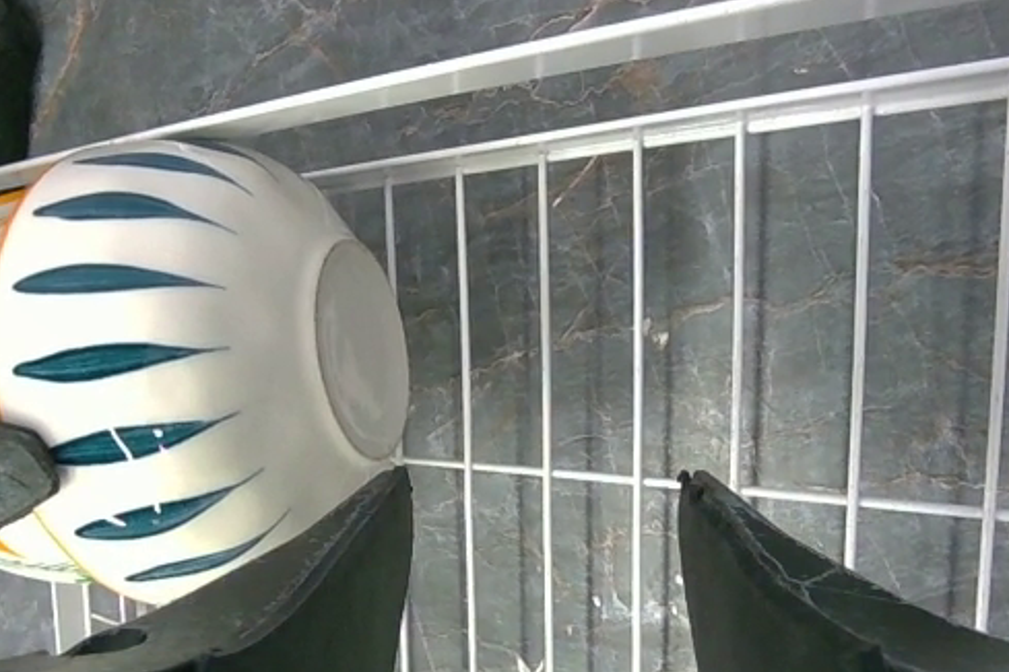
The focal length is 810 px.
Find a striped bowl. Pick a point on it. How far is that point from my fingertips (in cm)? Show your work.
Where the fingertips would meet: pixel (542, 497), depth ≈ 14.9 cm
Striped bowl: pixel (192, 330), depth ≈ 15.0 cm
Ahead = object depth − fingertip depth = 15.0 − 14.9 = 0.1 cm
Right of the fingertips ≈ -6.6 cm
Down from the fingertips ≈ -3.1 cm
Distance = √(ahead² + right² + down²) = √(0.1² + (-6.6)² + (-3.1)²) = 7.3 cm
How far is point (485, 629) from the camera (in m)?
0.29
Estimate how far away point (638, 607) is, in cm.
25.8
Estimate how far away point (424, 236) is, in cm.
28.6
